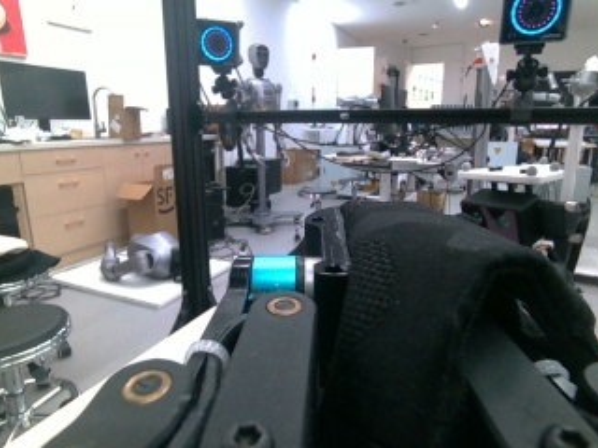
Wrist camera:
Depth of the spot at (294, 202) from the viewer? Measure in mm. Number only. 4686
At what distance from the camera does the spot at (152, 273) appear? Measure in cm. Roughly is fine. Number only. 241
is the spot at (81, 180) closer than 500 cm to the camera Yep.
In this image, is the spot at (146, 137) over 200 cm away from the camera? Yep.
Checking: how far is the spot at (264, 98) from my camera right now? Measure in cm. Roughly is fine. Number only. 343
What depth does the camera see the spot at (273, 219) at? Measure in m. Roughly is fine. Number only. 4.00
